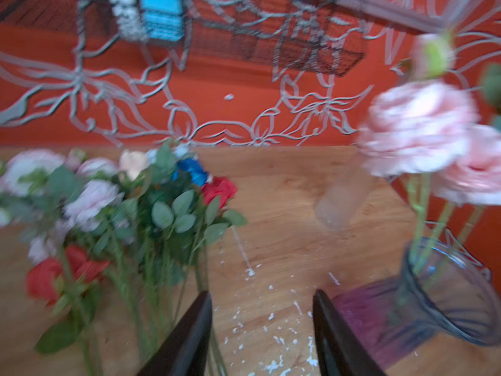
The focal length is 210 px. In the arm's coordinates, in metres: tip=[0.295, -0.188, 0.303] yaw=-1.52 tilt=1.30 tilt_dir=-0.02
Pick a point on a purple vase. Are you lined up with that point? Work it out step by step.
Purple vase: pixel (396, 311)
Spot straight below the gripper: below the picture
Offset right in the picture ~ 0.194 m
Offset up in the picture ~ 0.047 m
Picture right, in the arm's axes = (cos(yaw), sin(yaw)) = (cos(-1.52), sin(-1.52)) = (0.051, -0.999)
Picture up, in the arm's axes = (-sin(yaw), cos(yaw)) = (0.999, 0.051)
Move = offset right * picture right + offset up * picture up = 0.194 * (0.051, -0.999) + 0.047 * (0.999, 0.051) = (0.057, -0.191) m
Goal = tip + move = (0.295, -0.188) + (0.057, -0.191) = (0.352, -0.379) m
Distance to move = sqrt(0.057**2 + (-0.191)**2) = 0.199 m
Lined up (within 0.02 m)? 0.199 >= 0.02, so no
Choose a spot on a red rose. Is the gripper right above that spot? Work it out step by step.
Red rose: pixel (220, 187)
Spot straight below the gripper: below the picture
Offset right in the picture ~ -0.027 m
Offset up in the picture ~ 0.304 m
Picture right, in the arm's axes = (cos(yaw), sin(yaw)) = (cos(-1.52), sin(-1.52)) = (0.051, -0.999)
Picture up, in the arm's axes = (-sin(yaw), cos(yaw)) = (0.999, 0.051)
Move = offset right * picture right + offset up * picture up = -0.027 * (0.051, -0.999) + 0.304 * (0.999, 0.051) = (0.302, 0.042) m
Goal = tip + move = (0.295, -0.188) + (0.302, 0.042) = (0.597, -0.146) m
Distance to move = sqrt(0.302**2 + 0.042**2) = 0.305 m
Lined up (within 0.02 m)? 0.305 >= 0.02, so no
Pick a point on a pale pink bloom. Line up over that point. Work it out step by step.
Pale pink bloom: pixel (412, 138)
Spot straight below the gripper: below the picture
Offset right in the picture ~ 0.091 m
Offset up in the picture ~ 0.082 m
Picture right, in the arm's axes = (cos(yaw), sin(yaw)) = (cos(-1.52), sin(-1.52)) = (0.051, -0.999)
Picture up, in the arm's axes = (-sin(yaw), cos(yaw)) = (0.999, 0.051)
Move = offset right * picture right + offset up * picture up = 0.091 * (0.051, -0.999) + 0.082 * (0.999, 0.051) = (0.087, -0.087) m
Goal = tip + move = (0.295, -0.188) + (0.087, -0.087) = (0.382, -0.275) m
Distance to move = sqrt(0.087**2 + (-0.087)**2) = 0.123 m
Lined up already (within 0.02 m)? 0.123 >= 0.02, so no
